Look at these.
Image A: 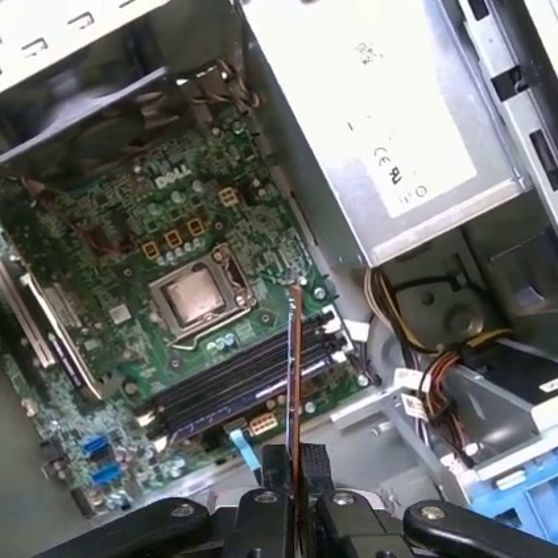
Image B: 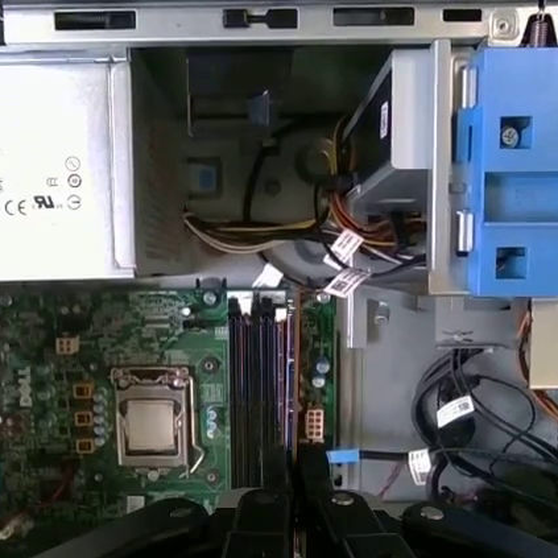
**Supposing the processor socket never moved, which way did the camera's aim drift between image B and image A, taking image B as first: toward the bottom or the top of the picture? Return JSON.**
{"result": "the bottom"}

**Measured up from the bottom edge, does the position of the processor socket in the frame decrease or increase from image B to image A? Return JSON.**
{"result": "increase"}

